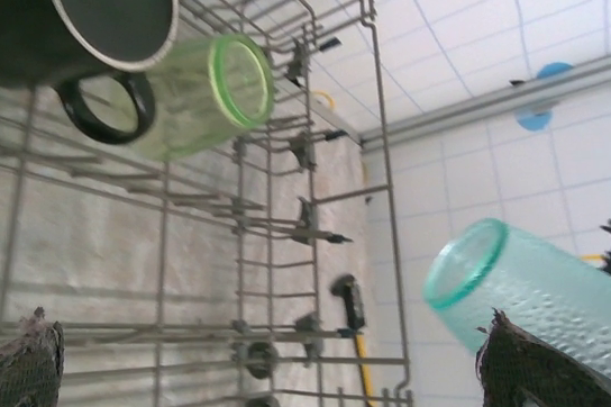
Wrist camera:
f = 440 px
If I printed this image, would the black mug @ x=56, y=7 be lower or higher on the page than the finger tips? higher
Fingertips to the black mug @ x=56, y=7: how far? around 16.7 centimeters
